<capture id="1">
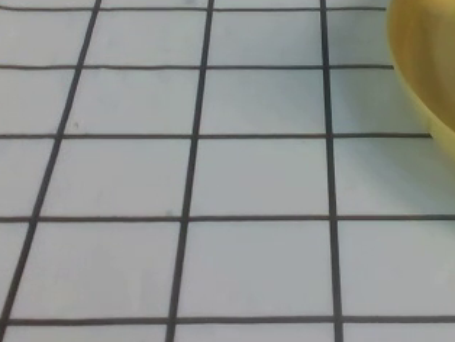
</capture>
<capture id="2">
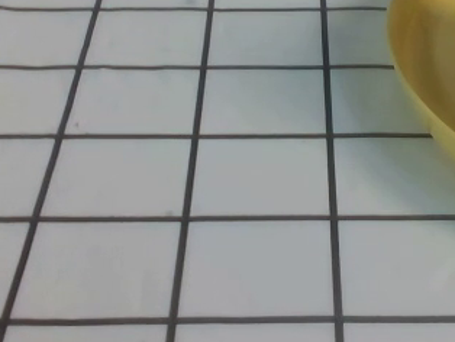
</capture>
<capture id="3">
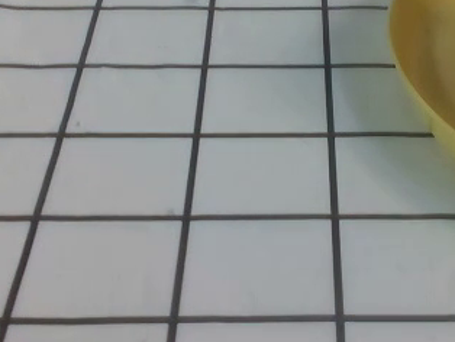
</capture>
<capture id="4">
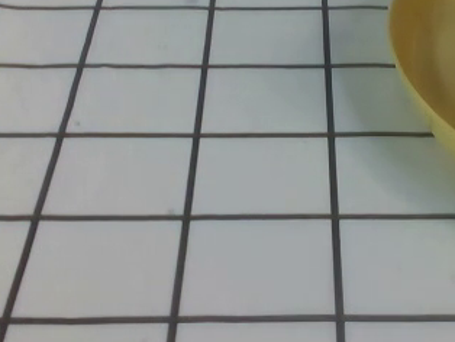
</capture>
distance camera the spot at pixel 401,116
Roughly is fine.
Maybe 313 millimeters.
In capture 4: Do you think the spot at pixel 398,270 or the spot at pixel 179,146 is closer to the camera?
Going with the spot at pixel 398,270.
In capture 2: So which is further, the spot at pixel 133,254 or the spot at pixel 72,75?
The spot at pixel 72,75 is further.
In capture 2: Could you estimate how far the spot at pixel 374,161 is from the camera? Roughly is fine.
Somewhere near 299 millimeters.
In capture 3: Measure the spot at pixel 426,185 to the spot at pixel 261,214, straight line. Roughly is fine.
approx 56 millimeters
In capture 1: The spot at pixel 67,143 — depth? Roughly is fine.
Looks like 316 millimeters.
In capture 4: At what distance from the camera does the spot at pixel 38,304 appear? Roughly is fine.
265 millimeters from the camera.
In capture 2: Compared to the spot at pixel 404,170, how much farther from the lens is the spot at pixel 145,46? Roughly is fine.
60 millimeters behind.
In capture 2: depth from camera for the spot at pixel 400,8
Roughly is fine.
Close to 334 millimeters.
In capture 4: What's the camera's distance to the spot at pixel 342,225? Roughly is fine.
About 278 millimeters from the camera.
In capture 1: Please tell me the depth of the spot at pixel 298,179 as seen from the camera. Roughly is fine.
It's roughly 295 millimeters from the lens.
